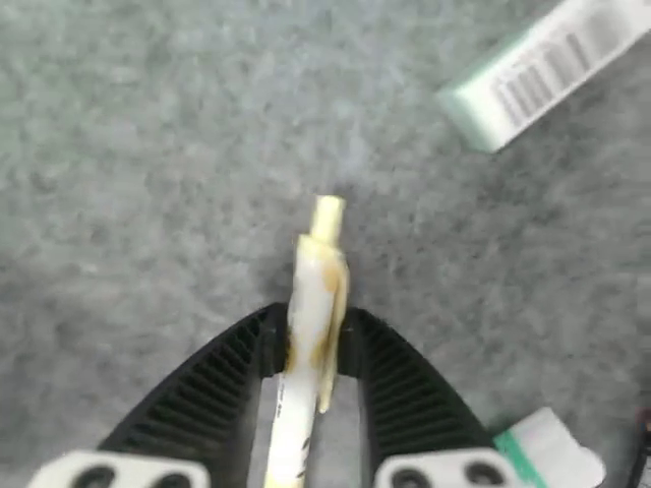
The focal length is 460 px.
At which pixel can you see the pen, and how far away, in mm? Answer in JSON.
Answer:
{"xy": [316, 294], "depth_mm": 109}

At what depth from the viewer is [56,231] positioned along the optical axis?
11.0cm

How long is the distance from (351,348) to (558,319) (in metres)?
0.056

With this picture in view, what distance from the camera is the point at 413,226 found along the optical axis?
113 mm

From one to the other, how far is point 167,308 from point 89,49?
0.062 m

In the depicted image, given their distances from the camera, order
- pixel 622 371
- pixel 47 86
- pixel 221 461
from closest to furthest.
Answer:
pixel 221 461 < pixel 47 86 < pixel 622 371

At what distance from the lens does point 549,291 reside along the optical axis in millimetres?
119

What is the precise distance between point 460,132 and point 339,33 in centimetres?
3.5

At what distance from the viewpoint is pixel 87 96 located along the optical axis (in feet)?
0.335

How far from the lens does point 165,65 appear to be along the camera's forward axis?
10.1 cm

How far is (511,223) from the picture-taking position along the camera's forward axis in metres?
0.114

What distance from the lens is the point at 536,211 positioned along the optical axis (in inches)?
4.46

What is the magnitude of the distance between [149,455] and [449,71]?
0.318 ft

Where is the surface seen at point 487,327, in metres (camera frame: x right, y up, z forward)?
(0.040, -0.022, 0.121)

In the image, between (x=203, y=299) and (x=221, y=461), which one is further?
(x=203, y=299)

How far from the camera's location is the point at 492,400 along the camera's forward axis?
12.7 cm

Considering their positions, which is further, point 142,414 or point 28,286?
point 28,286

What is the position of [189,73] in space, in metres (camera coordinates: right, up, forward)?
(-0.032, 0.038, 0.102)
